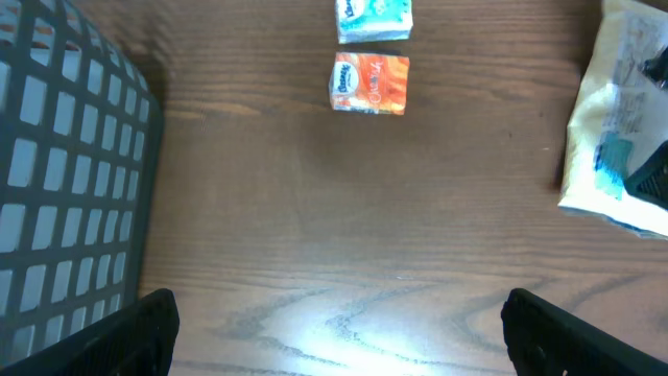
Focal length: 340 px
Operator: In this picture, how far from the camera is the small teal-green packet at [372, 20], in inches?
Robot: about 13.1 in
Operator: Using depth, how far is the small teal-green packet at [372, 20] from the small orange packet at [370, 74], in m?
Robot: about 0.056 m
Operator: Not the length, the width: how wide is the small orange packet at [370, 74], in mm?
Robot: about 73 mm
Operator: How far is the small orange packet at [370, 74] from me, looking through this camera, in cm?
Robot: about 32.8 cm
